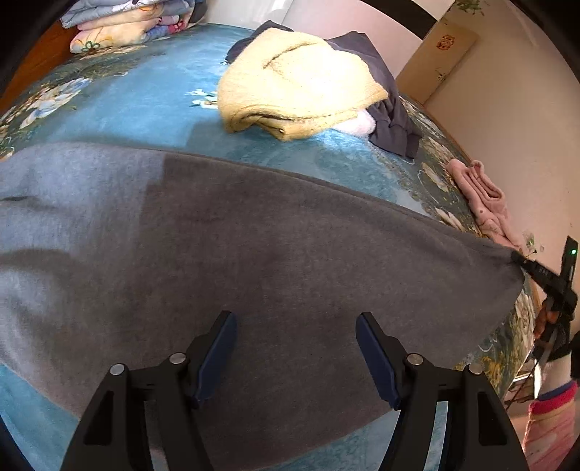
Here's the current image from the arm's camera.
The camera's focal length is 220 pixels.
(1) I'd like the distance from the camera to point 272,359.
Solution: Approximately 0.114m
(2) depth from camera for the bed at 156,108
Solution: Approximately 0.207m
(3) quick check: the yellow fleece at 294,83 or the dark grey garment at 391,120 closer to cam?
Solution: The yellow fleece
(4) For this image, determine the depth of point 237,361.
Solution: Approximately 0.107m
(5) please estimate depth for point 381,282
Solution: Approximately 0.168m
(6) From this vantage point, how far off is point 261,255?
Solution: Approximately 0.141m
